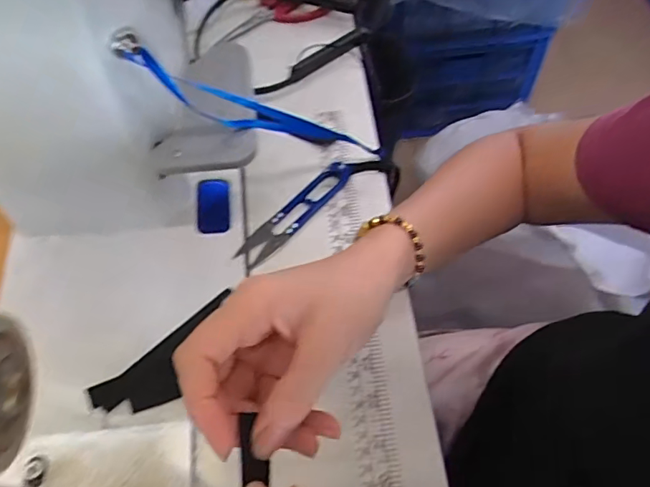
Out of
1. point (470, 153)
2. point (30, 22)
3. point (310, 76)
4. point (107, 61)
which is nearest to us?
point (30, 22)

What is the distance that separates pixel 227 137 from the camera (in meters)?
0.358

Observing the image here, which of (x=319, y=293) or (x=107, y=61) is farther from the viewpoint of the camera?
(x=107, y=61)

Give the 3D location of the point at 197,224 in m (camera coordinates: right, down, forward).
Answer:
(-0.105, -0.016, 0.432)

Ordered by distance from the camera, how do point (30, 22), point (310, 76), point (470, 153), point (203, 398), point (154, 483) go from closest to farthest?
point (203, 398) → point (30, 22) → point (154, 483) → point (470, 153) → point (310, 76)

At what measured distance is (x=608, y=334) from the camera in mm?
505

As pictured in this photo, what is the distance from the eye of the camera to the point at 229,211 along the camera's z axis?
1.437 feet

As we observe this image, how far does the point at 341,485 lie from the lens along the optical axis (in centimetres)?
33.3

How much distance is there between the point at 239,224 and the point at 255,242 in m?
0.023

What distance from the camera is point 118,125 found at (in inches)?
12.60

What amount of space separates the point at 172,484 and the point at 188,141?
219 mm

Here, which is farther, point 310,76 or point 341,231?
point 310,76

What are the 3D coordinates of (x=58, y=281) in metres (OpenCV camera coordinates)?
(-0.204, 0.029, 0.403)

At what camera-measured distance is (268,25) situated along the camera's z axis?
22.92 inches

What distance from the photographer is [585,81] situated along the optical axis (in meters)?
1.294

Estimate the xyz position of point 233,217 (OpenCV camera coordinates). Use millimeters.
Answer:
(-76, -22, 438)

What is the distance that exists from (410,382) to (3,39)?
0.306 meters

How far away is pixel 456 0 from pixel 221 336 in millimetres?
1215

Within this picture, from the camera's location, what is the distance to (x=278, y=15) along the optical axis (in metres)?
0.589

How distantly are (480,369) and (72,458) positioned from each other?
0.382 meters

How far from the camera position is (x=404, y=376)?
0.363 metres

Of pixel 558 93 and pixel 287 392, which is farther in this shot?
pixel 558 93

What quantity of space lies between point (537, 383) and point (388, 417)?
19.4cm
